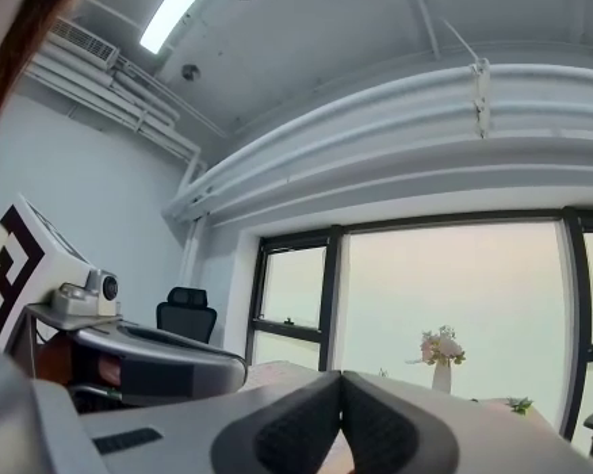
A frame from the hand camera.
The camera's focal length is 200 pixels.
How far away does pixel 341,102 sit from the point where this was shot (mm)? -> Around 917 millimetres.
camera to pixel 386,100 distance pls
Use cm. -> Depth: 79.7 centimetres.
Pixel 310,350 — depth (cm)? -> It's 152.0 centimetres away.
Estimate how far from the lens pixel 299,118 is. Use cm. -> 108.6 centimetres from the camera.
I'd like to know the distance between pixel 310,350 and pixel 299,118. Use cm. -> Somewhere around 163.5 centimetres.
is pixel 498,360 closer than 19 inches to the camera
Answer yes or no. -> no
